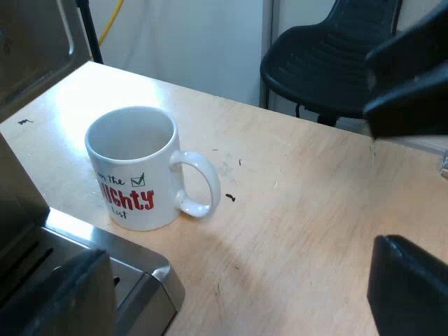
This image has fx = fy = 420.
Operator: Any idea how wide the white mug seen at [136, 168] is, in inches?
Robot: Somewhere near 3.6 inches.
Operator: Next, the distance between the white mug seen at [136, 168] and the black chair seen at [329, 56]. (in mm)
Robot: Approximately 745 millimetres.
